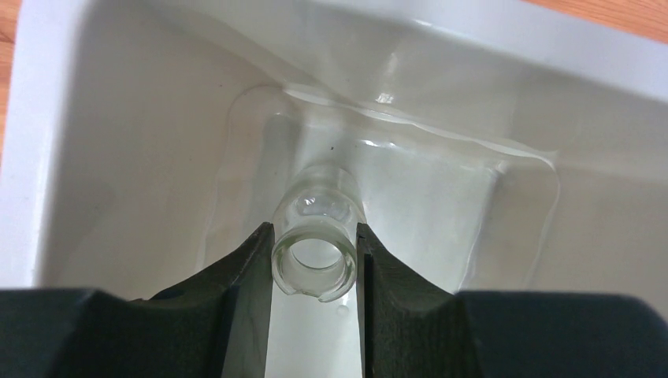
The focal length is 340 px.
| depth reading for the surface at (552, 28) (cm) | 6.8 |
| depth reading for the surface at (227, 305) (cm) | 7.4 |
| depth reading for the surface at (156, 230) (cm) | 11.7 |
